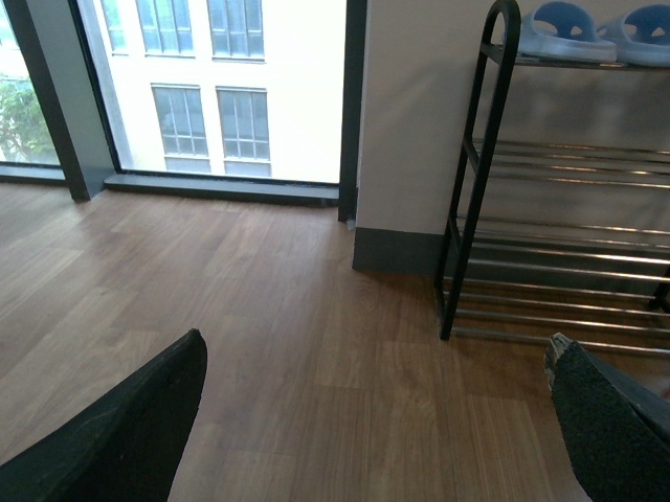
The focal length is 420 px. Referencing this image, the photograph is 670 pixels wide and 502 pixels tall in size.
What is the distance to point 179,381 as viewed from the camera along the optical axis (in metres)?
0.084

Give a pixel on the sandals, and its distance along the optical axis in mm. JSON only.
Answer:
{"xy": [592, 30], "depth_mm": 547}

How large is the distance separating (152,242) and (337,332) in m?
0.635

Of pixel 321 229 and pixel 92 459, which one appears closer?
pixel 92 459

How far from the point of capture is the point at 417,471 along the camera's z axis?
592mm

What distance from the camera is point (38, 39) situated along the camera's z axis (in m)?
1.174

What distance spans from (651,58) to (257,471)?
75.7 cm

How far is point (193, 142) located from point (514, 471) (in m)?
1.361

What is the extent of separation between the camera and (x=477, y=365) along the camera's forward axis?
2.467 ft

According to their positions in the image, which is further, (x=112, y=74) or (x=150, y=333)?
(x=112, y=74)

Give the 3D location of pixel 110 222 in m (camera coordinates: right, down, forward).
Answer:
(-0.676, -0.105, 1.252)

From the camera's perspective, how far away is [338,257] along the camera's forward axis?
3.498 ft

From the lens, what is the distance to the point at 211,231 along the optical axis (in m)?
1.192

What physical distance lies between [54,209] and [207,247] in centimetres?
61.2

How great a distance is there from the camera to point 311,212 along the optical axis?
50.68 inches

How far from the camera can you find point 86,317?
87.6 centimetres

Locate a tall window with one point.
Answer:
[210, 84]

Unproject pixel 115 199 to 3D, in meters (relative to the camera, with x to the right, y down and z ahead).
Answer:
(-0.739, -0.195, 1.402)

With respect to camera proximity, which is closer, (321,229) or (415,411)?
(415,411)
